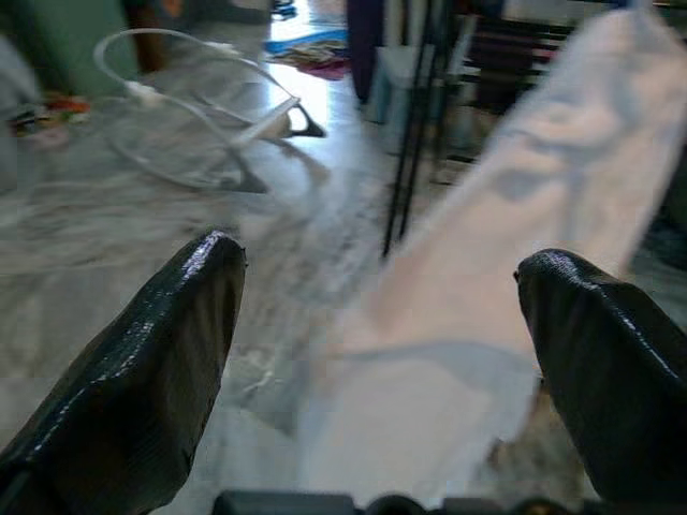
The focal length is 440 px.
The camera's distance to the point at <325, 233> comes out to 116.0 centimeters.
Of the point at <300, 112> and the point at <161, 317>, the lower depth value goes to the point at <161, 317>.
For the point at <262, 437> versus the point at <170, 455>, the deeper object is the point at <262, 437>.
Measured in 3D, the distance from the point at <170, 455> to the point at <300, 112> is 139.1 centimeters.
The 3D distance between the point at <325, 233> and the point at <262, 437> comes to 54.0 centimeters.
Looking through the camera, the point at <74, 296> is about 99.8 centimeters away.
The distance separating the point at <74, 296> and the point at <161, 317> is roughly 110.4 centimeters.
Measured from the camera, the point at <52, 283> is 102.5 centimeters away.
